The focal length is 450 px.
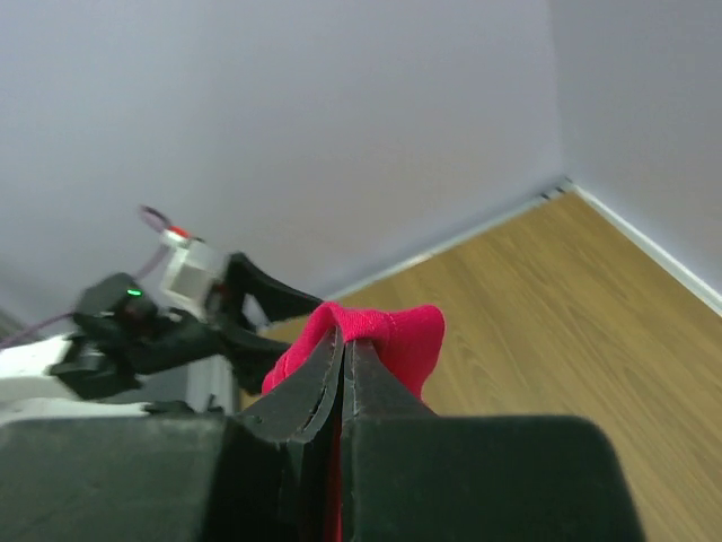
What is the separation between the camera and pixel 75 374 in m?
0.48

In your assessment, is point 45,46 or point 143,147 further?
point 143,147

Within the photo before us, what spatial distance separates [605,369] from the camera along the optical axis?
0.58 metres

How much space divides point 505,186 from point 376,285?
314 millimetres

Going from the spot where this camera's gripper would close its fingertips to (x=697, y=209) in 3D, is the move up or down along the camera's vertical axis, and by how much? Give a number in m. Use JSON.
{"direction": "up", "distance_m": 0.101}

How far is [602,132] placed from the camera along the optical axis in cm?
68.0

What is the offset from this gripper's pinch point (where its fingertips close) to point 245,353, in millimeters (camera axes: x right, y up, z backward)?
(-111, -59, -289)

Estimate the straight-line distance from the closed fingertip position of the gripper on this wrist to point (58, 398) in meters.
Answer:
0.51

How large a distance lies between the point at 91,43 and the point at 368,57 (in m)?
0.37

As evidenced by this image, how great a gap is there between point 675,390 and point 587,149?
410 mm

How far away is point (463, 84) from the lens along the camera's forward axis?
0.72m

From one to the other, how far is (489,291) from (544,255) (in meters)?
0.11

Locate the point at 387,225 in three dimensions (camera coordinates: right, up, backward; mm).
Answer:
(46, 93, -852)

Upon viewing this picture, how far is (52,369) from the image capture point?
48.2 centimetres

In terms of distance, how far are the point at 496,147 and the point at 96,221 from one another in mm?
694

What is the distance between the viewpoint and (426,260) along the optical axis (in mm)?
845

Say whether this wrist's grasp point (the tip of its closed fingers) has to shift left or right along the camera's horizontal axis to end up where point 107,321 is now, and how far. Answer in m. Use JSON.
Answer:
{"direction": "left", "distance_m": 0.241}

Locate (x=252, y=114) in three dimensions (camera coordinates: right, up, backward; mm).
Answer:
(-168, 241, -671)

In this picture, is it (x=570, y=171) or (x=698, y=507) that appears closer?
(x=698, y=507)

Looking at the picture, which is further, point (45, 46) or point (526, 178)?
point (526, 178)

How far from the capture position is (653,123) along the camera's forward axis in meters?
0.56

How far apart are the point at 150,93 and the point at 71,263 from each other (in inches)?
13.26

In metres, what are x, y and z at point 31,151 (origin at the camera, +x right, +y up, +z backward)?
(-0.476, 0.175, -0.631)

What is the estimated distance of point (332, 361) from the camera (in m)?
0.11

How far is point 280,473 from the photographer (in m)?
0.05

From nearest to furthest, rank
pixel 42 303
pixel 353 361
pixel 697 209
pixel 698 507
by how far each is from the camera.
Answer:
pixel 353 361
pixel 698 507
pixel 697 209
pixel 42 303

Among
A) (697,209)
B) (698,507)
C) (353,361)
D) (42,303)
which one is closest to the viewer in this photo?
(353,361)
